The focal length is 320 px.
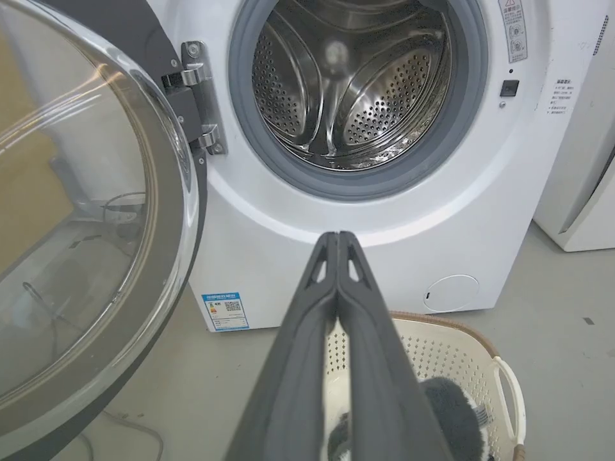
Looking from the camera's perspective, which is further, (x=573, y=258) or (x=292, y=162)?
(x=573, y=258)

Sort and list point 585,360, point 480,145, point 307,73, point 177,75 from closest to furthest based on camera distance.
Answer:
point 177,75 < point 480,145 < point 585,360 < point 307,73

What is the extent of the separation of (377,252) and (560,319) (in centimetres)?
47.2

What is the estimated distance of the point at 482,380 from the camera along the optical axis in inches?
17.16

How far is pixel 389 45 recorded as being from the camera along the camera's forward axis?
2.129 ft

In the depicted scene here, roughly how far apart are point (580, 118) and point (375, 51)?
0.530 metres

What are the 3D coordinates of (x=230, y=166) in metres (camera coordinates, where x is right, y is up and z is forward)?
(-0.112, 0.095, 0.472)

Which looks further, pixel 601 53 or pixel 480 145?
pixel 601 53

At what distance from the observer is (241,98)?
0.417 m

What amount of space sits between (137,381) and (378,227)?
0.547 metres

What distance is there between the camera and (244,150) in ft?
1.510

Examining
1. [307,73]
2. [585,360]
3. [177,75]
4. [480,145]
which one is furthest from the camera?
[307,73]

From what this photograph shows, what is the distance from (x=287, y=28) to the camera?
66.7 cm

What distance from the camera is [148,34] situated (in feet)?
1.023

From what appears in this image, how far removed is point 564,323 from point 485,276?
0.806ft

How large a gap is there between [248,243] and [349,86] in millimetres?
464

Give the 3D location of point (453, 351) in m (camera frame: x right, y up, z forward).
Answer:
(0.237, -0.200, 0.493)

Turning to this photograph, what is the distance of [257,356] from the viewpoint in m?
0.646

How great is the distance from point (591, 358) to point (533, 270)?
0.836 feet

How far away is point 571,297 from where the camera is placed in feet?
2.193

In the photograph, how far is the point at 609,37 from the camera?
1.838 ft

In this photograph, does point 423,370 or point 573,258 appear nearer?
point 423,370

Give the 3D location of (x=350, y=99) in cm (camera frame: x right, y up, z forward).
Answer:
(10.4, 32.2, 75.2)
